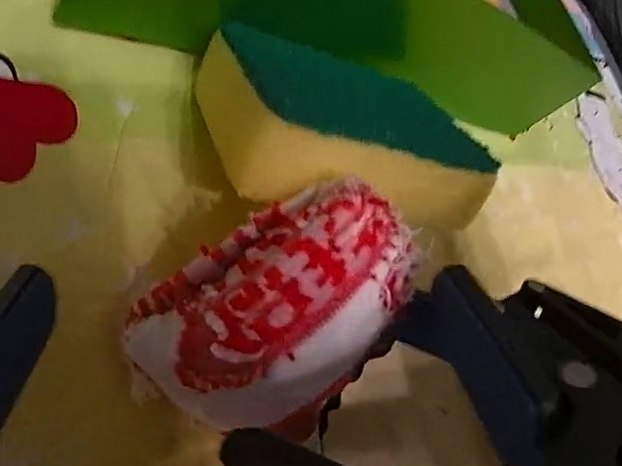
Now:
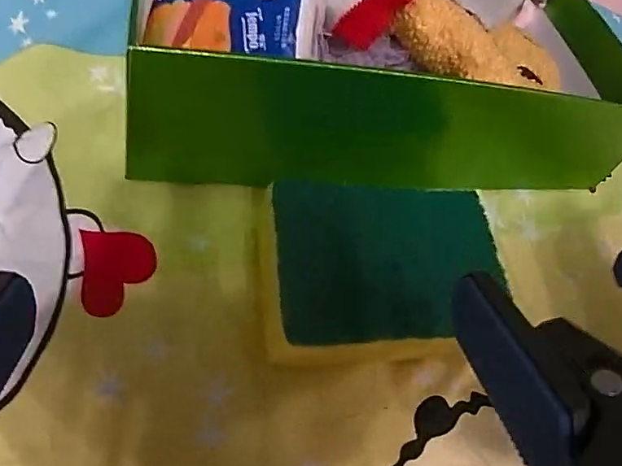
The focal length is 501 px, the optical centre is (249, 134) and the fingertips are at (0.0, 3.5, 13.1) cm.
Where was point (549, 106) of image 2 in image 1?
[503, 33]
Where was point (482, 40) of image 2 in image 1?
out of view
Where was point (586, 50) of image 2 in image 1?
[528, 5]
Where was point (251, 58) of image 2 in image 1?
out of view
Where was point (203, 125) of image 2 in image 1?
out of view
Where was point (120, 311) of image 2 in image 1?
[28, 176]
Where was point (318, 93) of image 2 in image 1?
out of view
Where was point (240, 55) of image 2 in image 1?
out of view
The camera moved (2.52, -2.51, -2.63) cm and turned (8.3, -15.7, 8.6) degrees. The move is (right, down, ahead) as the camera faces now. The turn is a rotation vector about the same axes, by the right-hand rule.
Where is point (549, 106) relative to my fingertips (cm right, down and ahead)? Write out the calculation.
Same point in image 1: (503, 33)
Lens distortion: large, but it has little effect on this depth
With the camera's turn undone = (503, 33) rotated by (-8.3, 15.7, -8.6) degrees = (681, 40)
Parallax in x = 681 − 549 = 132 px
Pixels from centre = 681 − 249 = 432 px
Depth = (focal length × move right − pixels from centre × move ahead) / parallax = (501 × 2.52 − 432 × (-2.63)) / 132 = (1262.52 − (-1136.16)) / 132 = 2398.68 / 132 = 18.2 cm
Right of the camera ≈ 12.5 cm
Down from the camera ≈ -1.2 cm
From the fingertips = (right, down, depth) − fingertips = (12.5, -1.2, 18.2) − (0.0, 3.5, 13.1) = (12.5, -4.7, 5.1) cm
Would closing now pinch that exact spot? no
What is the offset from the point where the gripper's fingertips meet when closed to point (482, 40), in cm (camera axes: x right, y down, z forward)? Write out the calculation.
Same point in image 1: out of view, so can't triangulate
Depth by eye ≈ 19.3 cm
Right of the camera ≈ 9.9 cm
Down from the camera ≈ -4.0 cm
From the fingertips = (right, down, depth) − fingertips = (9.9, -4.0, 19.3) − (0.0, 3.5, 13.1) = (9.9, -7.5, 6.2) cm
Would closing now pinch that exact spot? no
